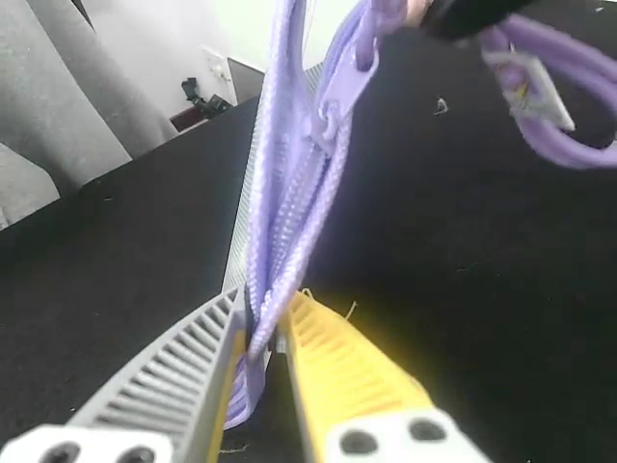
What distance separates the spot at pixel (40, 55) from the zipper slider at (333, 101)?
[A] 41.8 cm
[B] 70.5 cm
A
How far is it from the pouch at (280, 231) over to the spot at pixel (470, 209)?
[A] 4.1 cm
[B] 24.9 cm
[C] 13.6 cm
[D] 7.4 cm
B
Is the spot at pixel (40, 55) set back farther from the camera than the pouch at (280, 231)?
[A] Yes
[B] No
A
